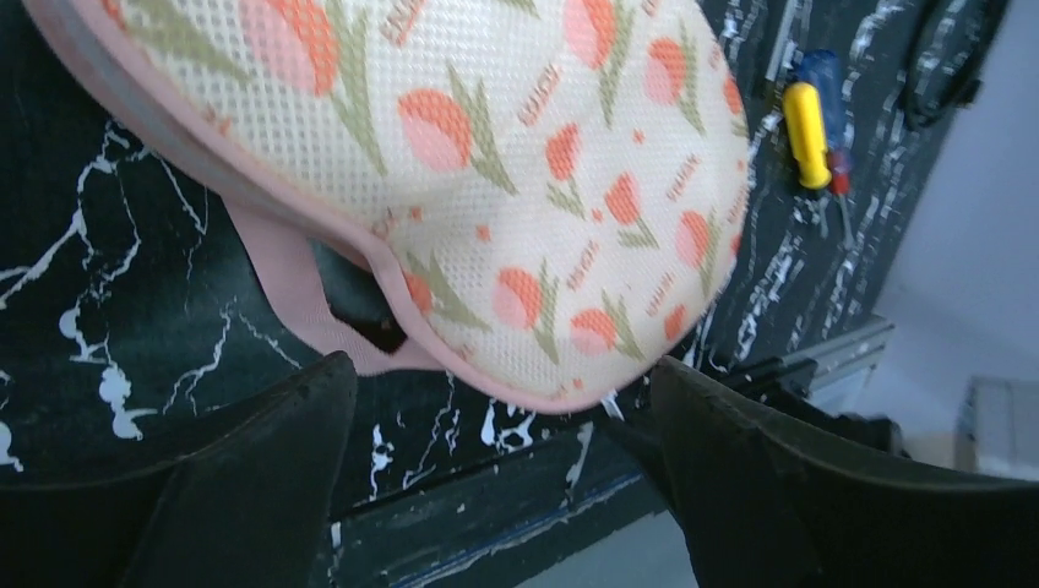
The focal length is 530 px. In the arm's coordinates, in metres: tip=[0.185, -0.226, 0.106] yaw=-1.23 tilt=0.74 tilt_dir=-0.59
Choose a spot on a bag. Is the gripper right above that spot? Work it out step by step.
Bag: pixel (495, 141)
Spot straight below the gripper: (416, 296)
Offset right in the image ~ 0.030 m
Offset up in the image ~ 0.051 m
Image right, in the arm's axes = (cos(yaw), sin(yaw)) = (cos(-1.23), sin(-1.23)) = (0.334, -0.942)
Image up, in the arm's axes = (-sin(yaw), cos(yaw)) = (0.942, 0.334)
Move = offset right * image right + offset up * image up = 0.030 * (0.334, -0.942) + 0.051 * (0.942, 0.334) = (0.058, -0.011) m
New position = tip + move = (0.185, -0.226) + (0.058, -0.011) = (0.243, -0.237) m
Distance to move = sqrt(0.058**2 + (-0.011)**2) = 0.059 m
Lined up (within 0.02 m)? 0.059 >= 0.02, so no
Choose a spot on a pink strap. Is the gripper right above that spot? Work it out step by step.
Pink strap: pixel (279, 250)
Spot straight below the gripper: (416, 296)
Offset right in the image ~ -0.036 m
Offset up in the image ~ 0.017 m
Image right, in the arm's axes = (cos(yaw), sin(yaw)) = (cos(-1.23), sin(-1.23)) = (0.334, -0.942)
Image up, in the arm's axes = (-sin(yaw), cos(yaw)) = (0.942, 0.334)
Move = offset right * image right + offset up * image up = -0.036 * (0.334, -0.942) + 0.017 * (0.942, 0.334) = (0.004, 0.040) m
New position = tip + move = (0.185, -0.226) + (0.004, 0.040) = (0.189, -0.186) m
Distance to move = sqrt(0.004**2 + 0.040**2) = 0.040 m
Lined up (within 0.02 m)? 0.040 >= 0.02, so no
